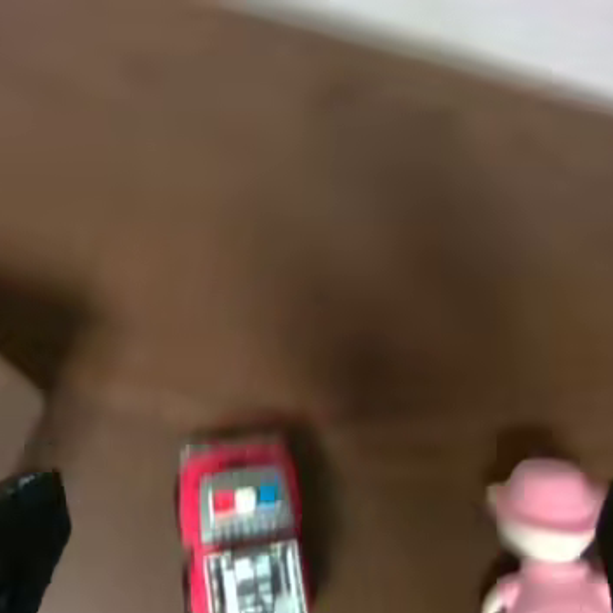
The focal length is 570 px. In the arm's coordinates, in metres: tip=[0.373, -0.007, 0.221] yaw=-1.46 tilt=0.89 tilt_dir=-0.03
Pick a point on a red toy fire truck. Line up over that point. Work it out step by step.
Red toy fire truck: at (238, 488)
Going straight down, the gripper lands at: (261, 553)
Error right in the picture ~ -0.011 m
Error up in the picture ~ 0.026 m
Picture right, in the arm's axes = (cos(yaw), sin(yaw)) = (cos(-1.46), sin(-1.46)) = (0.111, -0.994)
Picture up, in the arm's axes = (-sin(yaw), cos(yaw)) = (0.994, 0.111)
Move = error right * picture right + error up * picture up = -0.011 * (0.111, -0.994) + 0.026 * (0.994, 0.111) = (0.025, 0.014) m
Goal = tip + move = (0.373, -0.007) + (0.025, 0.014) = (0.398, 0.007) m
Distance to move = sqrt(0.025**2 + 0.014**2) = 0.029 m
Lined up to begin with (within 0.02 m)? 0.029 >= 0.02, so no
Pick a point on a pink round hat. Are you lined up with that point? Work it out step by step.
Pink round hat: at (547, 497)
Going straight down, the gripper lands at: (261, 553)
Error right in the picture ~ 0.149 m
Error up in the picture ~ 0.031 m
Picture right, in the arm's axes = (cos(yaw), sin(yaw)) = (cos(-1.46), sin(-1.46)) = (0.111, -0.994)
Picture up, in the arm's axes = (-sin(yaw), cos(yaw)) = (0.994, 0.111)
Move = error right * picture right + error up * picture up = 0.149 * (0.111, -0.994) + 0.031 * (0.994, 0.111) = (0.047, -0.145) m
Goal = tip + move = (0.373, -0.007) + (0.047, -0.145) = (0.420, -0.152) m
Distance to move = sqrt(0.047**2 + (-0.145)**2) = 0.152 m
Lined up (within 0.02 m)? 0.152 >= 0.02, so no
